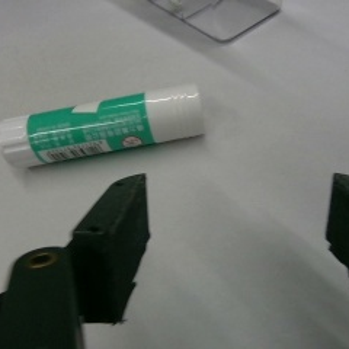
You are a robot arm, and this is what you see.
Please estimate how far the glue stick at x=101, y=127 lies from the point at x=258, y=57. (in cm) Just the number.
11
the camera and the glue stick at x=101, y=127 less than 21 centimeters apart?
yep
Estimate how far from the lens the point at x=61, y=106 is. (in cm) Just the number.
20
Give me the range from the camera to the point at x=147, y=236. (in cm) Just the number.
10
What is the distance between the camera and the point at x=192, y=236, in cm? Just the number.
13
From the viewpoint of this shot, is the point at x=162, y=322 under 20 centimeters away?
yep
